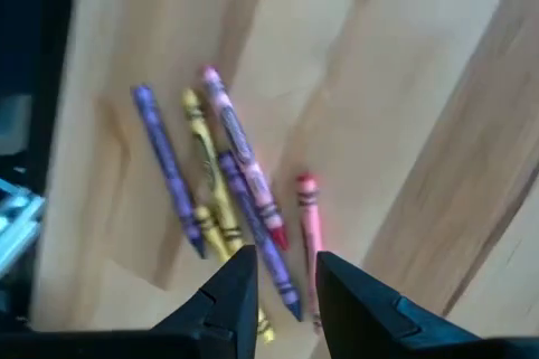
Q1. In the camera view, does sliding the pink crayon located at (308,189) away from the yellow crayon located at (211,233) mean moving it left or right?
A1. Right.

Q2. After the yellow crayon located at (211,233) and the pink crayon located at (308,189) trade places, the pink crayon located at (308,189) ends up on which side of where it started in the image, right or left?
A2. Left.

